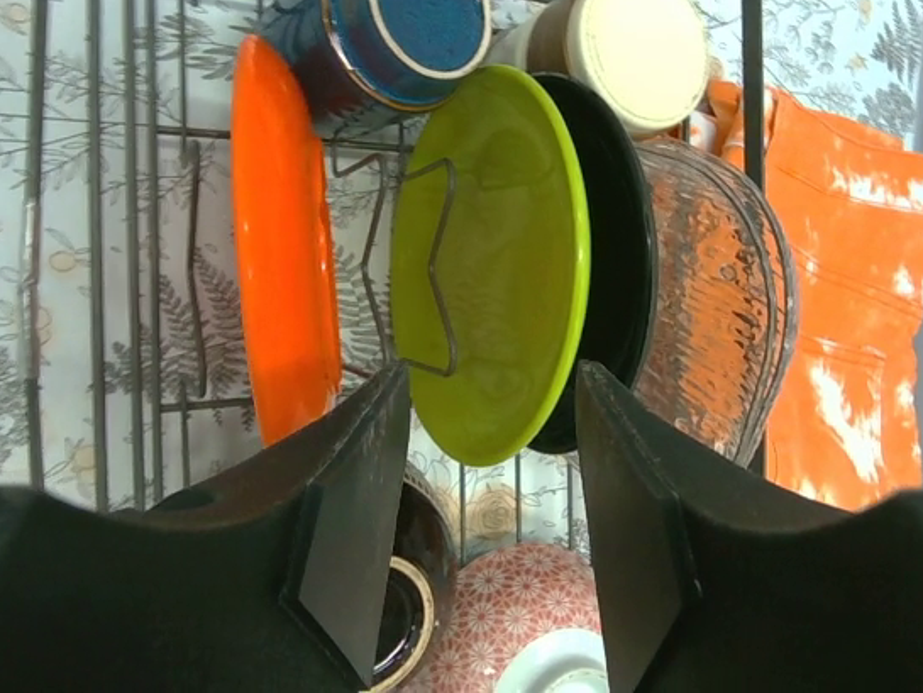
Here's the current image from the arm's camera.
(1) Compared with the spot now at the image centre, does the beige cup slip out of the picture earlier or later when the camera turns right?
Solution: Later.
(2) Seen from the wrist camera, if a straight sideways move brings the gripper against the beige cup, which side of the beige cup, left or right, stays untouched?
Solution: Right.
